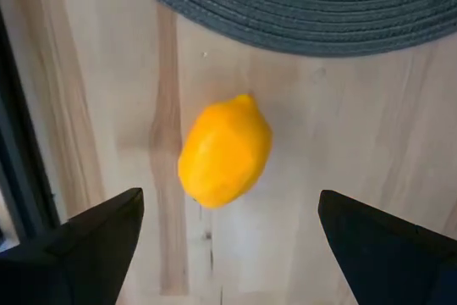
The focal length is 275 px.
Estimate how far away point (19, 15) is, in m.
0.153
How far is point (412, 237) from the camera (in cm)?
6.8
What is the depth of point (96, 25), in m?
0.156
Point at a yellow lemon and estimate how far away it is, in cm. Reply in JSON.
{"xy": [225, 151], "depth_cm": 14.4}
